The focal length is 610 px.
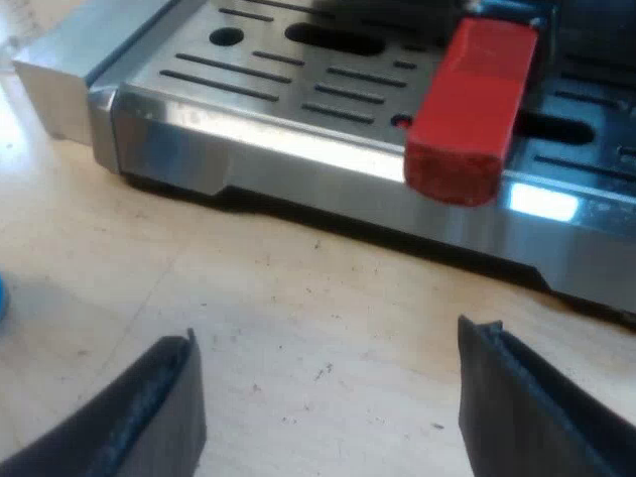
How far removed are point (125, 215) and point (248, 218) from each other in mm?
67

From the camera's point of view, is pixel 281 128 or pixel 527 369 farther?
pixel 281 128

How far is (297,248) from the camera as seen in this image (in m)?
0.31

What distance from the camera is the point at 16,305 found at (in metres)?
0.30

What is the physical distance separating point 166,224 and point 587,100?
21.6 cm

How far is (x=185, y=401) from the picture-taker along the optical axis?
4.27 inches

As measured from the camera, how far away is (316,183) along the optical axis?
11.21 inches

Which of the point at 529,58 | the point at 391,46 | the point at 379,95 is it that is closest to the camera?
the point at 529,58

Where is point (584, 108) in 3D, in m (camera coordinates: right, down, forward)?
(0.121, -0.059, 0.281)

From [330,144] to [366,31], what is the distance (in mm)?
89

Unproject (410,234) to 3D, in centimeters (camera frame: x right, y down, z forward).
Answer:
(4.3, -0.2, 28.6)

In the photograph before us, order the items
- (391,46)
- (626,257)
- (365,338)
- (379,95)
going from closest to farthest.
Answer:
(626,257), (365,338), (379,95), (391,46)

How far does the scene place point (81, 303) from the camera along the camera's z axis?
0.30 meters

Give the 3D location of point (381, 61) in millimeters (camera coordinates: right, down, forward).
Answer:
(32, -90, 316)

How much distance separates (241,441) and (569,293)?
151 mm

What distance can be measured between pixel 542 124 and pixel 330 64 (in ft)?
0.36

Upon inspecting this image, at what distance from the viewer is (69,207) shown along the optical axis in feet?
1.12

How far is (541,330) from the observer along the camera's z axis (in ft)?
0.89

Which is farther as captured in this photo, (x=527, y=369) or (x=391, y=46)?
(x=391, y=46)

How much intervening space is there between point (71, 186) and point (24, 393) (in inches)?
5.09

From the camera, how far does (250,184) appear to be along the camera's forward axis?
0.30 m

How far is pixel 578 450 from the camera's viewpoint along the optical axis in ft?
0.25

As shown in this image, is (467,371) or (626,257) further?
(626,257)
